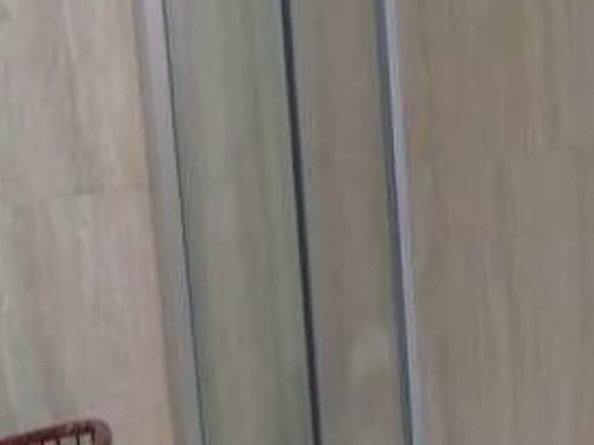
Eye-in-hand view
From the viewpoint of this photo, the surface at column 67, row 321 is 0.820 metres away.
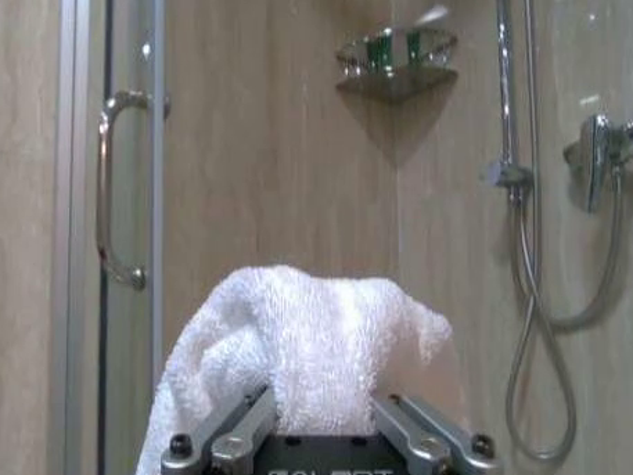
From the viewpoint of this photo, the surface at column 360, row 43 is 1.092 metres away.
